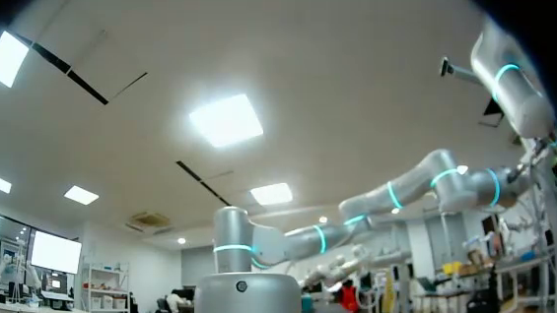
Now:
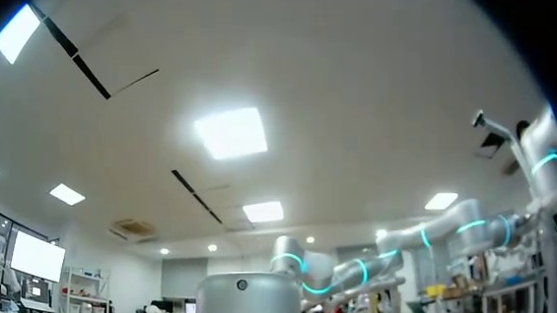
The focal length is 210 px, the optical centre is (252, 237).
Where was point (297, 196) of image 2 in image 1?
[302, 176]
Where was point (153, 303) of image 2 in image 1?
[173, 292]
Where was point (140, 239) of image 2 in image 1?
[156, 231]
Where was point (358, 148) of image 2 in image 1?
[354, 123]
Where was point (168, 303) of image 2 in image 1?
[188, 291]
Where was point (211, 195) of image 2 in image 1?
[218, 182]
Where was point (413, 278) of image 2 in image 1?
[429, 255]
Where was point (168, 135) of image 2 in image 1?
[167, 129]
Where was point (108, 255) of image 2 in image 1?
[127, 249]
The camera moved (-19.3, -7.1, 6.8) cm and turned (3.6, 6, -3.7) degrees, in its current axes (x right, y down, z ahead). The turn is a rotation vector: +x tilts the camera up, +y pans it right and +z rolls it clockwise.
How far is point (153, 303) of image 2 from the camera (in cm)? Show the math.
Match in image 1: (173, 292)
Lens distortion: too large to triangulate
Depth ≈ 502.4 cm
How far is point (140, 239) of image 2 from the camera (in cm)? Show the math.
Match in image 1: (156, 231)
Lens distortion: too large to triangulate
Depth ≈ 457.1 cm
